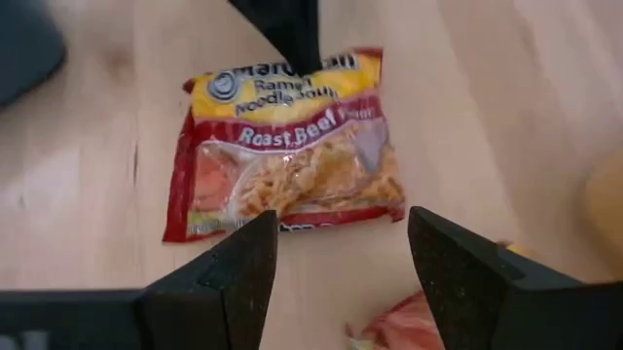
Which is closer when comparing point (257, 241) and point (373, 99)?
point (257, 241)

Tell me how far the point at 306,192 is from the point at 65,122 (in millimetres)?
203

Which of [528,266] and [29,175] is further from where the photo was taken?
[29,175]

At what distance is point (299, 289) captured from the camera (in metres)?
0.193

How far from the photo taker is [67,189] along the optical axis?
0.228 m

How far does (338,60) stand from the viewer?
0.219 metres

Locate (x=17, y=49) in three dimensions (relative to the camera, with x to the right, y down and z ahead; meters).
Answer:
(-0.217, -0.093, 0.229)

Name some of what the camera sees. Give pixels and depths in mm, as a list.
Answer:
- red-and-yellow Roast Beef Maruchan packet (287,146): 202 mm

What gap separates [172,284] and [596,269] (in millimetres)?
226

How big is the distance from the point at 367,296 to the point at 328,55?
0.171 m

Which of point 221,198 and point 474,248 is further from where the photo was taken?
point 221,198

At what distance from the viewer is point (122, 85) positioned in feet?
0.815

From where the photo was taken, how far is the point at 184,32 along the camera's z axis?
0.256m

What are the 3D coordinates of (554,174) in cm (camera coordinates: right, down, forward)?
(15.3, -0.1, 19.5)

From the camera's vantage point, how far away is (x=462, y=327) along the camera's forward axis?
0.074 m

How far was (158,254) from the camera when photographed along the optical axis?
208mm

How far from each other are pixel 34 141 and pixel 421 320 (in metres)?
0.301

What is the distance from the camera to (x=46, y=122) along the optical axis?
24.5 cm
